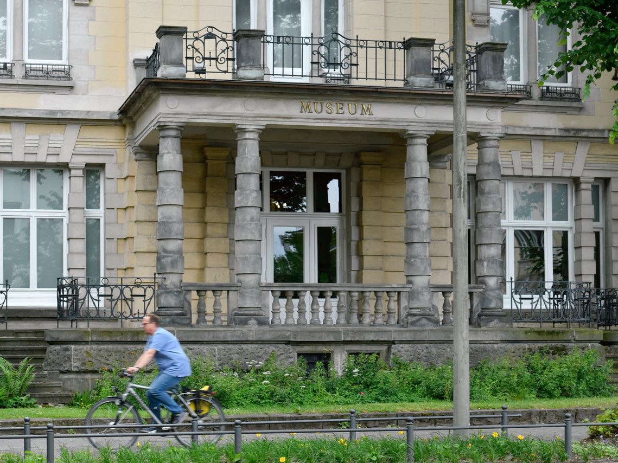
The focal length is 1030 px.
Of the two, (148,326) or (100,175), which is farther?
(100,175)

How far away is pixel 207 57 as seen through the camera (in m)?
21.0

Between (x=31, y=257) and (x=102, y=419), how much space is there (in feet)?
26.9

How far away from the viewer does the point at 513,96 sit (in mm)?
20109

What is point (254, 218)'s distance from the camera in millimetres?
18978

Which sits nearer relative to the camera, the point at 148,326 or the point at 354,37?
the point at 148,326

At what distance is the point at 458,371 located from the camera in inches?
508

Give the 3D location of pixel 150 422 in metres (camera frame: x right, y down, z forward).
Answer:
(-2.16, 2.61, 14.13)

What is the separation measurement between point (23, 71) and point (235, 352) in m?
8.14

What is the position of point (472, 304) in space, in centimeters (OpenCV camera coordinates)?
(323, 145, 2040)

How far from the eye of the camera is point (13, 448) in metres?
13.2

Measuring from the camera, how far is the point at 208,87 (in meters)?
19.0

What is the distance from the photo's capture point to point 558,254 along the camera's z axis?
2512 cm

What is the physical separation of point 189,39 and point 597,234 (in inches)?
446

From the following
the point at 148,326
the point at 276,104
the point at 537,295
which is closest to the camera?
the point at 148,326

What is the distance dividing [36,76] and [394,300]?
8999 mm

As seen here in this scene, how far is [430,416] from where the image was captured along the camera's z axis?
16079 millimetres

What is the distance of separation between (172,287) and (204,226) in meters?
3.61

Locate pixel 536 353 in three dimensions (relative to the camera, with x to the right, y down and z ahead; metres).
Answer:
(4.33, 2.31, 19.59)

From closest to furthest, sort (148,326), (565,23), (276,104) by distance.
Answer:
(148,326) → (565,23) → (276,104)

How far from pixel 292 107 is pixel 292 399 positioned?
5.60 meters

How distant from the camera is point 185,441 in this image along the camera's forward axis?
12724 mm
